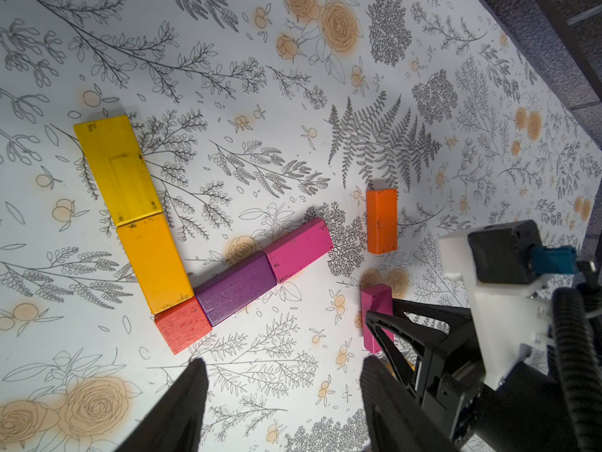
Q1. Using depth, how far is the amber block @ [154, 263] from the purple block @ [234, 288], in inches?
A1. 2.3

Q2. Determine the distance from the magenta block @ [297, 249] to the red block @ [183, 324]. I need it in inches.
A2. 4.0

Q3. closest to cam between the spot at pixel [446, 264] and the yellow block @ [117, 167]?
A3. yellow block @ [117, 167]

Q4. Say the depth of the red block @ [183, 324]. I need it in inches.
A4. 6.9

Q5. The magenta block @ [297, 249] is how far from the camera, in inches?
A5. 8.5

